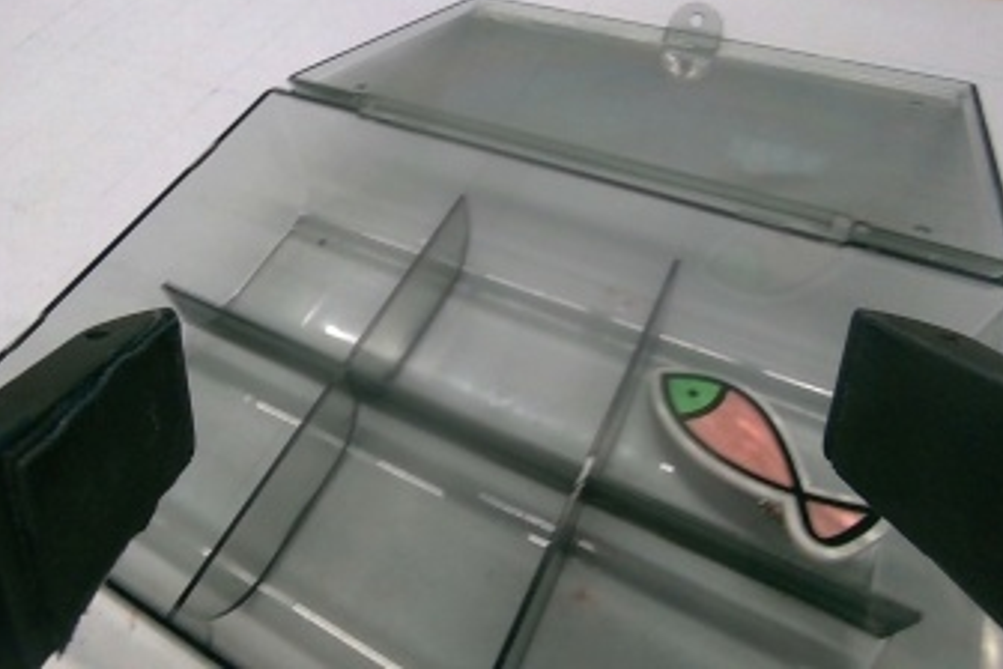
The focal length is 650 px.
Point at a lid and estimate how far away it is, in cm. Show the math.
Location: (825, 147)
Endpoints: (410, 26), (997, 187)
Size in pixels = sqrt((997 - 410)**2 + (187 - 26)**2) = 609 px
Physical size ~ 21.0 cm
Depth = focal length * physical size / size in pixels = 650 * 21.0 / 609 = 22.4 cm
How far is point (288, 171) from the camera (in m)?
0.199
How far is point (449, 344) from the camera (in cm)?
17.6
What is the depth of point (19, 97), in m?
0.279
